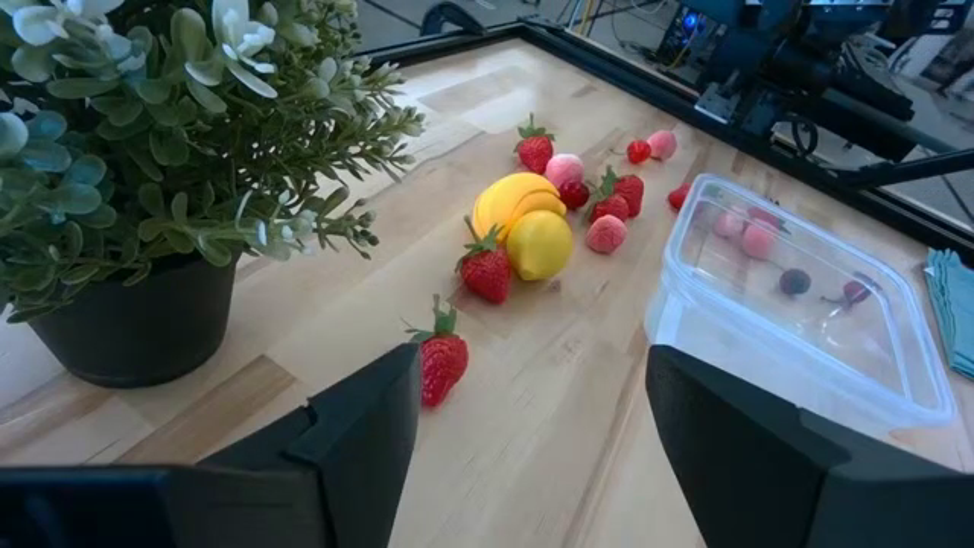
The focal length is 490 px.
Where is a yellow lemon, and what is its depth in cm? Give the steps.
Location: (533, 229)
Endpoints: (540, 210), (540, 279)
Span in pixels = 279 - 210 = 69 px
True span ≈ 4.2 cm
Distance from the camera = focal length * true span / span in pixels = 490 * 4.2 / 69 = 29.8 cm
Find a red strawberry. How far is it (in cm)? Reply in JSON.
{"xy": [536, 149], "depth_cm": 40.0}
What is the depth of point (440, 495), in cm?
19.8
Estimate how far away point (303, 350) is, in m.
0.227
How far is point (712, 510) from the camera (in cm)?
8.1
